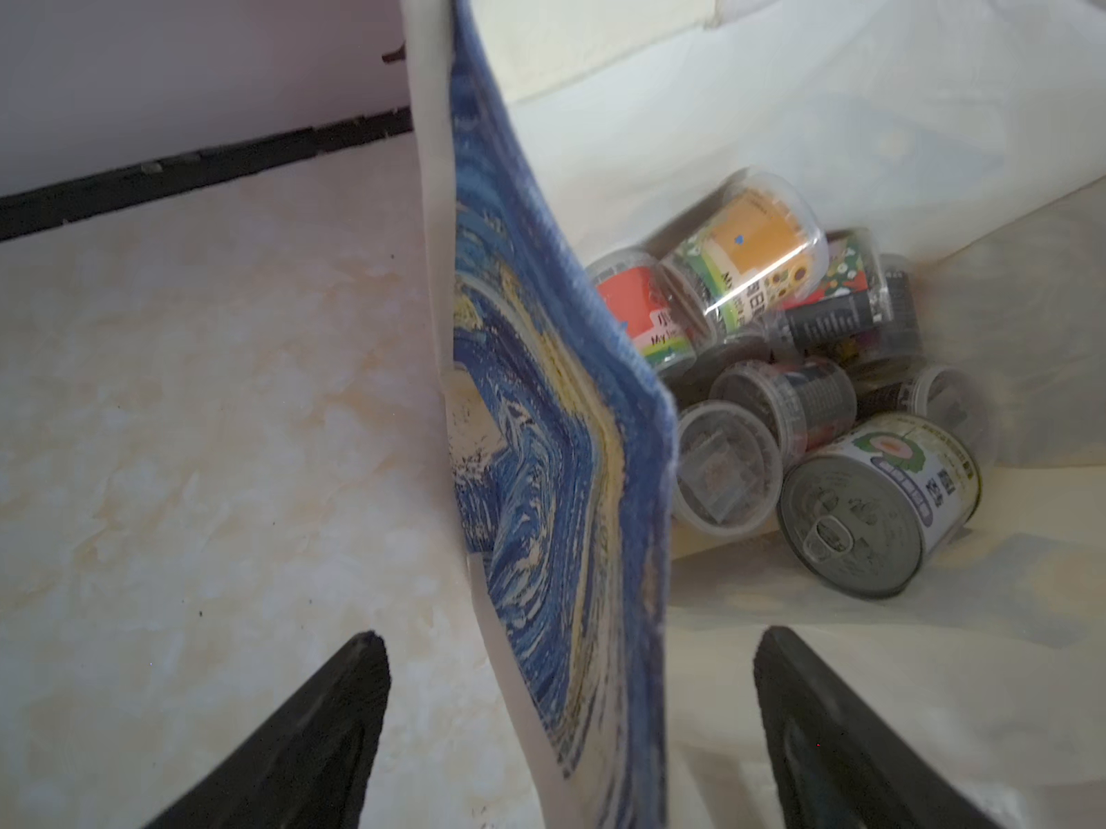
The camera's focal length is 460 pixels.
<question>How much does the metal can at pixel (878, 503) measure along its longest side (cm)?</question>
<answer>About 10.9 centimeters, I think.</answer>
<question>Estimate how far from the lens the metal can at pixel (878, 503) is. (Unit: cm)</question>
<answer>Maybe 23.6 centimeters.</answer>
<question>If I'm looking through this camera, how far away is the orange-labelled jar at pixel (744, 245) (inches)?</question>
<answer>Roughly 8.9 inches from the viewpoint.</answer>
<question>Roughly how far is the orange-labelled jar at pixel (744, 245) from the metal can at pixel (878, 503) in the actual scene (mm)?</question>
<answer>Just about 140 millimeters.</answer>
